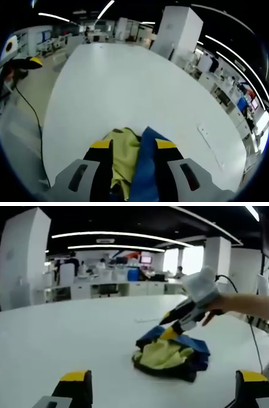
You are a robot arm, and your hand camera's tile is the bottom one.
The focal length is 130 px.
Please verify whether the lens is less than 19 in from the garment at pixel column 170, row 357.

Yes

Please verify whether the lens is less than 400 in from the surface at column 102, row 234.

Yes

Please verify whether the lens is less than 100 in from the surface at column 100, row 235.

No

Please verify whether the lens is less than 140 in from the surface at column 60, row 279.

Yes

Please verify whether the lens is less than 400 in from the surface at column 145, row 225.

Yes

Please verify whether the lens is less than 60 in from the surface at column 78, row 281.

No

